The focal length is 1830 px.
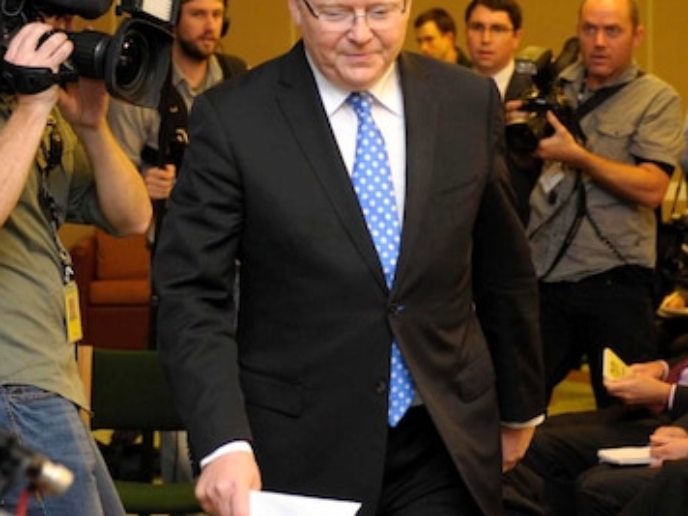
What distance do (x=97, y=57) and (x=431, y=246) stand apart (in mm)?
597

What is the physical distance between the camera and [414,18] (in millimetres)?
10154

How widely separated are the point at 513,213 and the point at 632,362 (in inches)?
99.4

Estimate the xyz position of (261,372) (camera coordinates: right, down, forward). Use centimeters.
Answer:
(-12, 17, 272)

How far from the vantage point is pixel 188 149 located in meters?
2.79

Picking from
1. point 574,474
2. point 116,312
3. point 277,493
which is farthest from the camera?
point 116,312

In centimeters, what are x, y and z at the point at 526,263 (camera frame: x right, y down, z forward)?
(28, 1, 289)

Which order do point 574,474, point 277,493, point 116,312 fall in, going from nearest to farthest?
point 277,493
point 574,474
point 116,312

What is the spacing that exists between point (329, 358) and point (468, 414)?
234mm

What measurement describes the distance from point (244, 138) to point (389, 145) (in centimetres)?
22

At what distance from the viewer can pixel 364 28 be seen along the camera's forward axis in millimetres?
2649

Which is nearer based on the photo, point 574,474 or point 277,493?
point 277,493

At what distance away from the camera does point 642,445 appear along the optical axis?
4687 millimetres

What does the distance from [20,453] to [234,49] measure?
347 inches

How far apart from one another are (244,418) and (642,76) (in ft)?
11.4

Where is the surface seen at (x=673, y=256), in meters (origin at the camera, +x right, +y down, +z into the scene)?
(1.08, -0.01, 6.13)

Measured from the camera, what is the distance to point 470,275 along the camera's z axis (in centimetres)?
282

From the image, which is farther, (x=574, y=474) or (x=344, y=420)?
(x=574, y=474)

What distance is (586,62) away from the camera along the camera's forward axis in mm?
5740

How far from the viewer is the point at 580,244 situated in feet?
17.9

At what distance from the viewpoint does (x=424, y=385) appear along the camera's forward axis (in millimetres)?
2673

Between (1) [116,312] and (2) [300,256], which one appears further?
(1) [116,312]

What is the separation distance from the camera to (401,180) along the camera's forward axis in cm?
274
